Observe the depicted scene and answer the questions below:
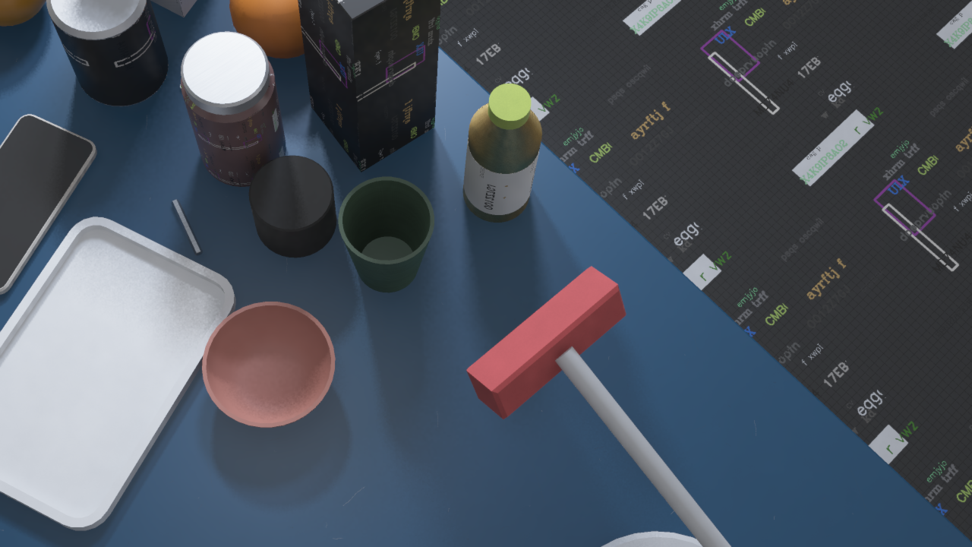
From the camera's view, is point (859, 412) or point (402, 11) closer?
point (402, 11)

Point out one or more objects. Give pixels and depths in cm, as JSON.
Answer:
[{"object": "can", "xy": [112, 48], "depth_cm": 101.7}, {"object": "cylinder", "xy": [293, 206], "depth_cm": 101.9}]

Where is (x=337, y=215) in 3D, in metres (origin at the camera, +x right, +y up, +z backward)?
(-0.118, 0.046, -1.076)

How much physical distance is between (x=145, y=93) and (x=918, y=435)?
1309 millimetres

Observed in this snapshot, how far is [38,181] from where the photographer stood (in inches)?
41.85

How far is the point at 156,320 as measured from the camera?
1.032 m

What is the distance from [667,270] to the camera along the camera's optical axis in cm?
107.5

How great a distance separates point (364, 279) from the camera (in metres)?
1.043

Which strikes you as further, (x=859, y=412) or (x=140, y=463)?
(x=859, y=412)

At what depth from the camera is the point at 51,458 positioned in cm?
98.8

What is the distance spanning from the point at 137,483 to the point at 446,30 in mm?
1315

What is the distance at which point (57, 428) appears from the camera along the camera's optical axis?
3.268 ft

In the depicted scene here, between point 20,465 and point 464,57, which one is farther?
point 464,57

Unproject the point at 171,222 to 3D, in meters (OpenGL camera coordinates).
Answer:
(-0.247, 0.040, -1.066)

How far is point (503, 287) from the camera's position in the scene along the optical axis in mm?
1061

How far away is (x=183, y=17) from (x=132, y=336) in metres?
0.284

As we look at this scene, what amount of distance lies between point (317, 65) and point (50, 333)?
0.286 meters

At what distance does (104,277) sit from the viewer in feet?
3.419
